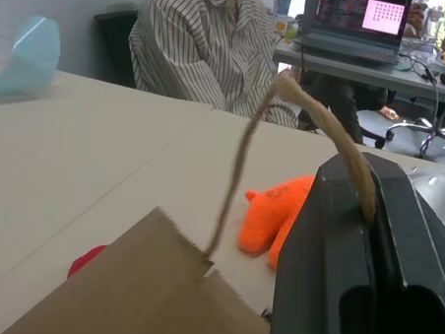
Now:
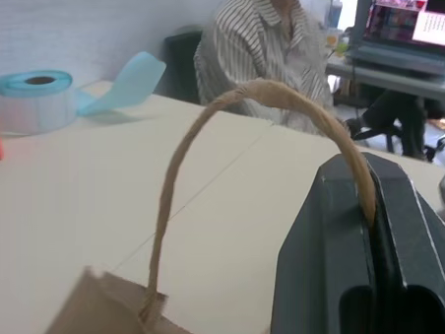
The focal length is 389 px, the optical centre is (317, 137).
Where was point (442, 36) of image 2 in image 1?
[391, 25]
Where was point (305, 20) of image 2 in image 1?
[252, 2]
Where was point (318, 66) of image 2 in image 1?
[265, 51]
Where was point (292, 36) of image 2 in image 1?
[238, 19]
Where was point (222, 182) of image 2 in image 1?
[154, 170]
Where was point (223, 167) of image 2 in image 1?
[156, 153]
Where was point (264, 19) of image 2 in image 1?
out of view
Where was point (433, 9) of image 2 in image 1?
out of view
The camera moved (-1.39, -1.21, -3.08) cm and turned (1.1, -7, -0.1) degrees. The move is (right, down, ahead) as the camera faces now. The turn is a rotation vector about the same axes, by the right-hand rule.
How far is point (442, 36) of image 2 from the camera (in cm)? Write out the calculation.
Same point in image 1: (391, 25)
Lens distortion: small
With the camera's turn undone = (391, 25) rotated by (-1.1, 7, 0.1) degrees = (441, 30)
Disparity in y = 30 - 36 = -6 px, too small to triangulate
Depth ≈ 125.2 cm
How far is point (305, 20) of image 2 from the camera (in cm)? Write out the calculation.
Same point in image 1: (252, 2)
Lens distortion: small
With the camera's turn undone = (252, 2) rotated by (-1.1, 7, 0.1) degrees = (301, 12)
Disparity in y = 12 - 20 = -8 px, too small to triangulate
Depth ≈ 98.7 cm
